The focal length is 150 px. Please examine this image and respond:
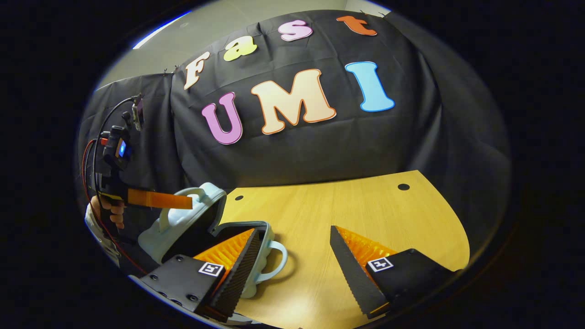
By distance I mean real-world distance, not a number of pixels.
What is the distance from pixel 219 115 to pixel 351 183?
84.1cm

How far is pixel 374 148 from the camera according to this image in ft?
2.080

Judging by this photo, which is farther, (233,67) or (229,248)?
(233,67)

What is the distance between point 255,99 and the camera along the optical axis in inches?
26.40

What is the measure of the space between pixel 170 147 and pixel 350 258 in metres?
1.212

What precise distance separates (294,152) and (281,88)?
0.382m

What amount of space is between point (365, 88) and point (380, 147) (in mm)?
337

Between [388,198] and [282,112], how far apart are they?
65.9cm

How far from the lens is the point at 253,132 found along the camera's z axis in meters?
0.737

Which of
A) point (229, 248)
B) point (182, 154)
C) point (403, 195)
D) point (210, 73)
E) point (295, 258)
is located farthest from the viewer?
point (182, 154)

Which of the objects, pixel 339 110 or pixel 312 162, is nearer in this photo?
pixel 339 110

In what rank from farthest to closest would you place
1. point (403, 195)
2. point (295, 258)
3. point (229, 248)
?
point (403, 195) > point (295, 258) > point (229, 248)

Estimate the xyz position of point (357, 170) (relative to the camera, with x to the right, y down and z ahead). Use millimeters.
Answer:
(332, 13, 695)

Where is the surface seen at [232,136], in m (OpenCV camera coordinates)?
(-0.335, -0.198, 0.753)

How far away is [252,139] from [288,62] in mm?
524

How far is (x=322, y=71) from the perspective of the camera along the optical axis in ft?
1.856

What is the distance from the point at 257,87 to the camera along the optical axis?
64.7 cm

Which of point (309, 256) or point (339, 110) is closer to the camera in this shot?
point (309, 256)

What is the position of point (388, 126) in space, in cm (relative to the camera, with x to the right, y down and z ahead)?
(46.7, -23.1, 57.7)

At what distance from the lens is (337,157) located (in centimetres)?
69.6

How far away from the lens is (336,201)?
57.8 cm

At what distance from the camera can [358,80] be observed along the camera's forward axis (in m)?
0.536

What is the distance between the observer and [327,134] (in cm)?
66.9
